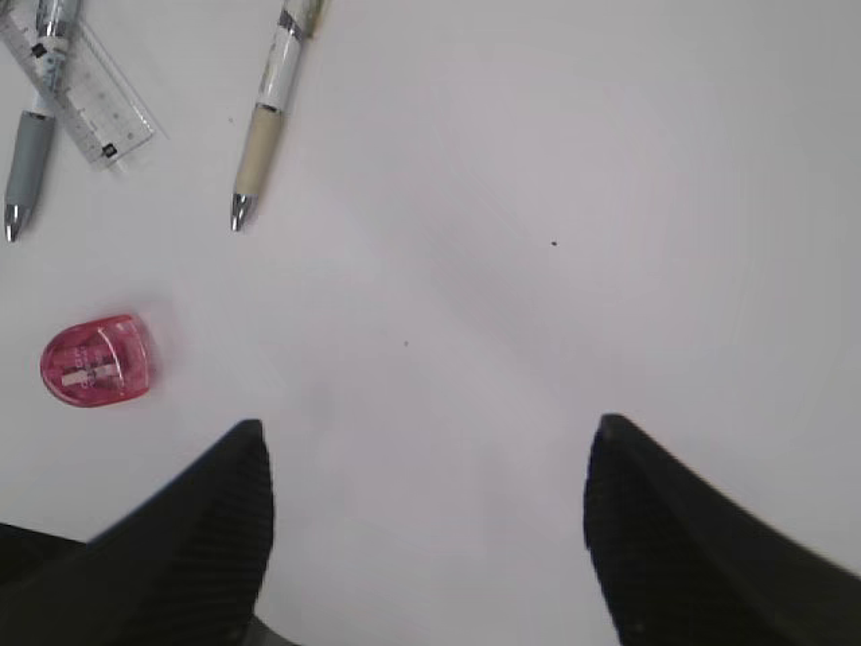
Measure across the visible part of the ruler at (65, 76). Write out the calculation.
True size ≈ 3.1 cm
Edges: (41, 93), (103, 50)
Size in the image = √((103 - 41)² + (93 - 50)²) = 75 px
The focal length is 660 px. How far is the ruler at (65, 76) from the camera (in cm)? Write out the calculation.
Distance = focal length × true size / size in the image = 660 × 3.1 / 75 = 27.3 cm
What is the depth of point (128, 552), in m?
0.077
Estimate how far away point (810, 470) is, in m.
0.307
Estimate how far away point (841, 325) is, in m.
0.302
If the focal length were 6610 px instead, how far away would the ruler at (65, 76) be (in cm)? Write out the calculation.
Distance = focal length × true size / size in the image = 6610 × 3.1 / 75 = 273.2 cm
